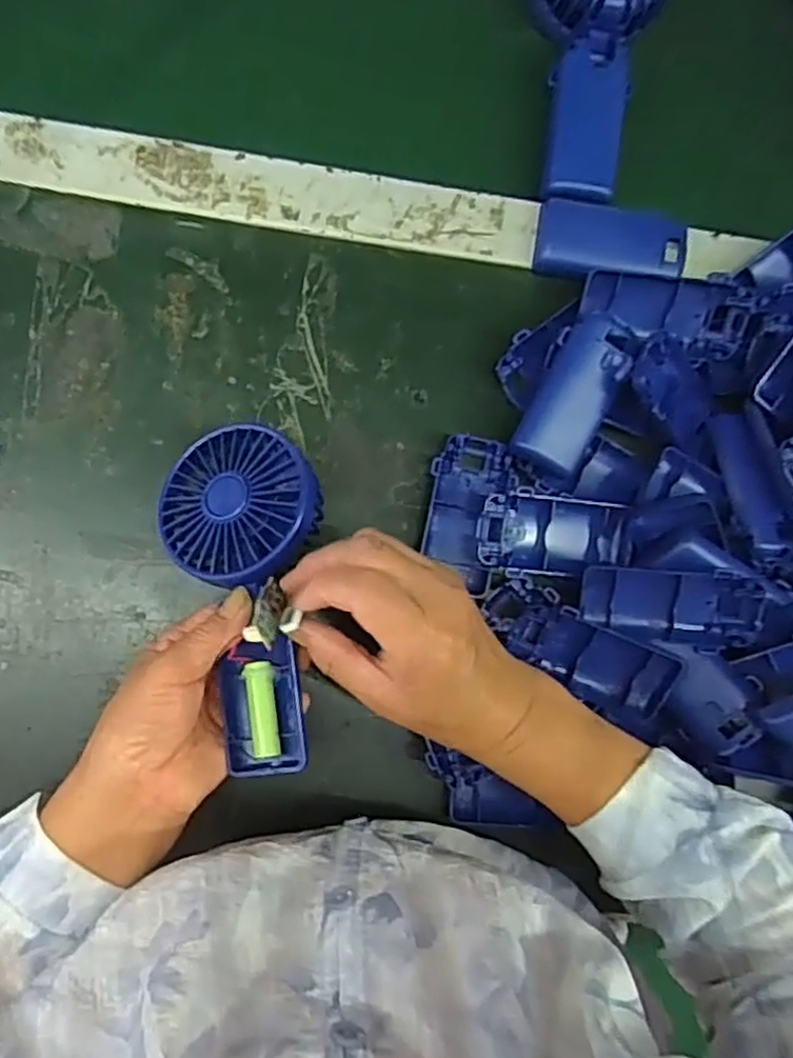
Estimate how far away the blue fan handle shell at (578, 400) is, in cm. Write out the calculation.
Opposite edges: (611, 319), (536, 471)
True size ~ 9.8 cm
Size in pixels = sqrt((611 - 536)**2 + (471 - 319)**2) = 169 px
Focal length ~ 750 px
Distance from the camera = focal length * true size / size in pixels = 750 * 9.8 / 169 = 43.5 cm
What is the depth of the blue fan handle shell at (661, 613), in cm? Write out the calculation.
Opposite edges: (580, 593), (762, 618)
True size ~ 10.6 cm
Size in pixels = sqrt((762 - 580)**2 + (618 - 593)**2) = 184 px
Distance from the camera = focal length * true size / size in pixels = 750 * 10.6 / 184 = 43.2 cm
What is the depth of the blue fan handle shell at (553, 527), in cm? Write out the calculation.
Opposite edges: (476, 528), (628, 545)
True size ~ 9.1 cm
Size in pixels = sqrt((628 - 476)**2 + (545 - 528)**2) = 153 px
Distance from the camera = focal length * true size / size in pixels = 750 * 9.1 / 153 = 44.6 cm
